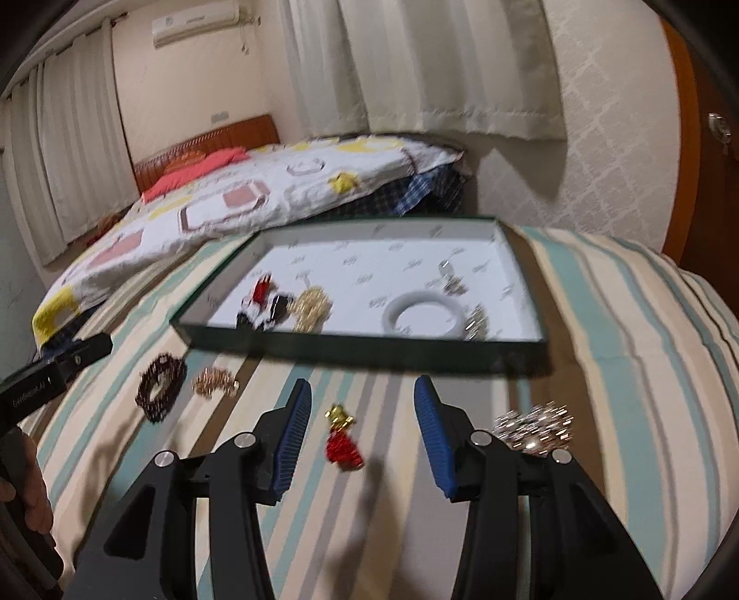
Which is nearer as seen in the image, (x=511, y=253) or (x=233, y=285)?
(x=511, y=253)

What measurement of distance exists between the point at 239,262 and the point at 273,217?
0.35m

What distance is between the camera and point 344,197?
28.18 inches

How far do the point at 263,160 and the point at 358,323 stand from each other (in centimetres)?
138.9

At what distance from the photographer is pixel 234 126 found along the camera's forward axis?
1.98m

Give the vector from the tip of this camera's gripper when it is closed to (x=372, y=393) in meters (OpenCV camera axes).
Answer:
(0.007, 0.016, 0.059)

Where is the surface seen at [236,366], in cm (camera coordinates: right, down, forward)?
(-10.8, 4.3, 22.7)

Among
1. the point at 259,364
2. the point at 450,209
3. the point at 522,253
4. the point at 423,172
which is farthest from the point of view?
the point at 450,209

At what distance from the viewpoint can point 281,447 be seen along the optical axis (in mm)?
75

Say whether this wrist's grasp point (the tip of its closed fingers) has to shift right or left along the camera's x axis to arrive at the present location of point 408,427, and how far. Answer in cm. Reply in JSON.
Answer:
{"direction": "right", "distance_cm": 2.8}

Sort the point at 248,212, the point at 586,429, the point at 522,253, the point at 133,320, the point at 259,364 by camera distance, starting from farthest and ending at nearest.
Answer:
the point at 248,212 > the point at 133,320 > the point at 522,253 > the point at 259,364 > the point at 586,429

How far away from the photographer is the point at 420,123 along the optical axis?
2.533ft

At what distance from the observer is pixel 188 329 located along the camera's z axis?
9.21 inches

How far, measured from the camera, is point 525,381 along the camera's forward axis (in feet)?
0.56

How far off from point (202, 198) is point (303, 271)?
633 mm

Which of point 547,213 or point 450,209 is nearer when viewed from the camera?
point 547,213

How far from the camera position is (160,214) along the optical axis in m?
0.71

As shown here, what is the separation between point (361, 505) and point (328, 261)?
0.27 meters

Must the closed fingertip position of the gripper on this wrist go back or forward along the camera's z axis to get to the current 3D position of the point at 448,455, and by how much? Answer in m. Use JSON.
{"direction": "back", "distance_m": 0.063}

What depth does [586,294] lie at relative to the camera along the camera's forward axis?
8.78 inches

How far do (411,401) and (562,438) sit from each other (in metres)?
0.10

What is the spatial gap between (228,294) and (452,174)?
0.84 meters

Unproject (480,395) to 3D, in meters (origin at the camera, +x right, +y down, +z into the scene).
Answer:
(0.079, 0.053, 0.171)

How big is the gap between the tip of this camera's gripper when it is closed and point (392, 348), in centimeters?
6.0

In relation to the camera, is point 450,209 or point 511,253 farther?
point 450,209

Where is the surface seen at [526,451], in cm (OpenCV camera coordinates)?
(9.3, 7.6, 12.6)

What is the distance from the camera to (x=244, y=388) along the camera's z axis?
20.6 cm
